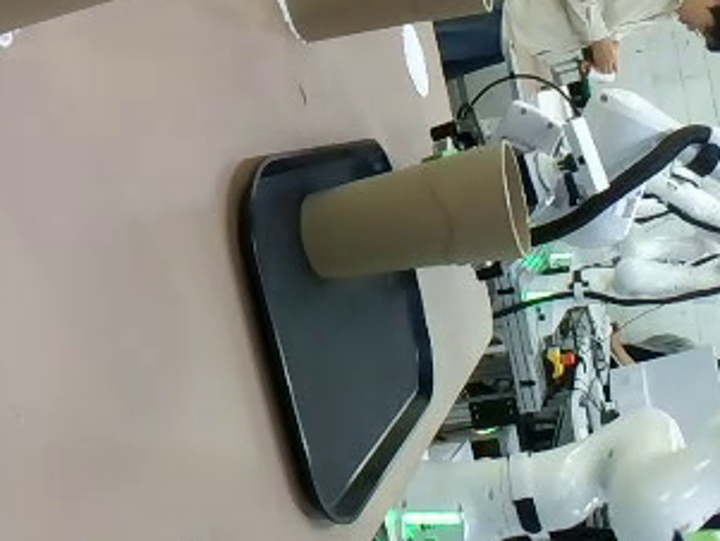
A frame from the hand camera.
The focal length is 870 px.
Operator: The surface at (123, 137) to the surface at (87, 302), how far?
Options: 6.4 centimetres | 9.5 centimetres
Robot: 9.5 centimetres
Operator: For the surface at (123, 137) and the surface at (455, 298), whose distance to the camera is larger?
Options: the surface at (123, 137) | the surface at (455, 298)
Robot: the surface at (455, 298)
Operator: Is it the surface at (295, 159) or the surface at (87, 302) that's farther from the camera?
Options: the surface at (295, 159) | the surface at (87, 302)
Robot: the surface at (295, 159)
